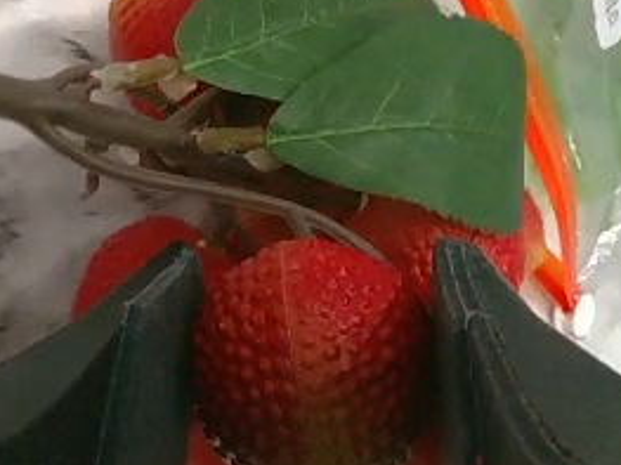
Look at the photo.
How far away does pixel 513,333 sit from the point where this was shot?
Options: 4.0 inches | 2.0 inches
4.0 inches
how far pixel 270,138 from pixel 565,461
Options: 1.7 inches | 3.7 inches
3.7 inches
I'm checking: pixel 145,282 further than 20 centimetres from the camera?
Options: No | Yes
No
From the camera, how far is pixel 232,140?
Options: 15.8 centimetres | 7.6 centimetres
15.8 centimetres
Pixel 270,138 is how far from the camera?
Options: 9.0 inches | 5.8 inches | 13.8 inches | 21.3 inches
5.8 inches
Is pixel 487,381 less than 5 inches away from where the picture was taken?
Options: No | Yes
Yes
